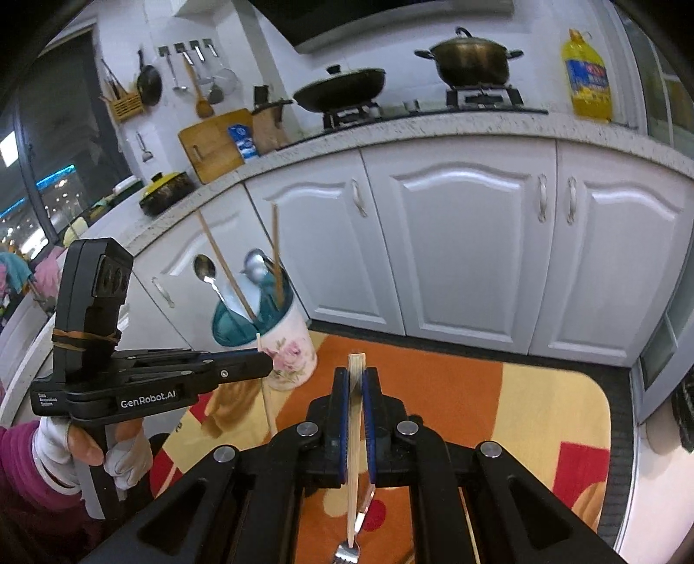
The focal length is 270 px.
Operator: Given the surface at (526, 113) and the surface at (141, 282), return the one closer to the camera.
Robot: The surface at (526, 113) sits closer.
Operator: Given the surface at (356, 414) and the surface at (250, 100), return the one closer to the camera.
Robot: The surface at (356, 414) sits closer.
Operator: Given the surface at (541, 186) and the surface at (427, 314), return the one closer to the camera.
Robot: The surface at (541, 186) sits closer.
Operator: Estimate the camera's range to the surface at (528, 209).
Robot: The camera is 45.5 centimeters from the surface at (528, 209).
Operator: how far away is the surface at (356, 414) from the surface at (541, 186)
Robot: Around 56.6 centimeters, point to point.
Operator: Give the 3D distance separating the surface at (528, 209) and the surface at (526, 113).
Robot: approx 21.5 centimeters
